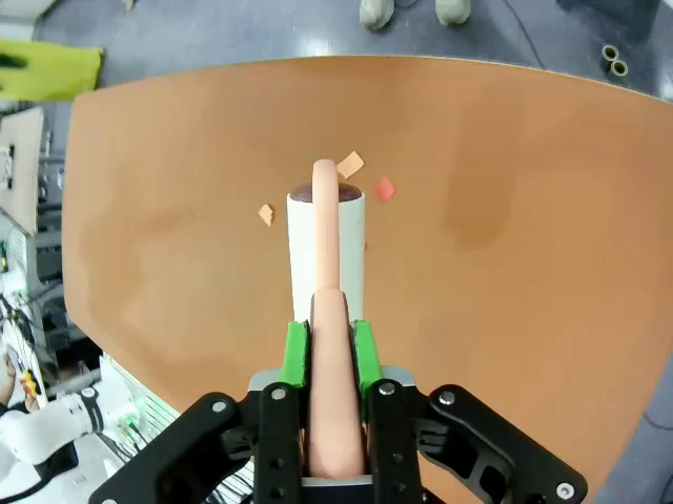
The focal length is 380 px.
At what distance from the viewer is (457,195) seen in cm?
35.2

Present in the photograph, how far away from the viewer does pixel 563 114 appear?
29.2 centimetres

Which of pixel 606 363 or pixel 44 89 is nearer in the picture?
pixel 606 363

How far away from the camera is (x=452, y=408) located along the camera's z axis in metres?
0.107

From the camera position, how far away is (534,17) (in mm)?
891

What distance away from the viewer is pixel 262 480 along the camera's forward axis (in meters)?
0.081

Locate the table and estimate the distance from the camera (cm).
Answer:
[505, 263], 33.5 cm

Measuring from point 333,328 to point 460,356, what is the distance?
0.257 metres

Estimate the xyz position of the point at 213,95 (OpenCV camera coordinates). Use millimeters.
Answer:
(-181, -240, 503)

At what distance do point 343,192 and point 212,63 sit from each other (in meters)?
1.793

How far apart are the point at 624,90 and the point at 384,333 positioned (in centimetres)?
35.1

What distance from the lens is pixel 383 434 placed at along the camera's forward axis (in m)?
0.098

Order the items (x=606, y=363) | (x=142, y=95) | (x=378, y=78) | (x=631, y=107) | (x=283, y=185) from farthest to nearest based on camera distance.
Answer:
1. (x=142, y=95)
2. (x=283, y=185)
3. (x=378, y=78)
4. (x=606, y=363)
5. (x=631, y=107)

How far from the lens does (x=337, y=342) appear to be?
145 mm

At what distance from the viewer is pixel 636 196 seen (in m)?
0.264

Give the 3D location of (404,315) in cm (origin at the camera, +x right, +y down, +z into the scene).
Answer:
(6.9, 5.9, 39.2)

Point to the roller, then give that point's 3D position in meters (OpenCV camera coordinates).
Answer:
(325, 247), at (-0.006, -0.006, 0.184)

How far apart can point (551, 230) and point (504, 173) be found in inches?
2.70
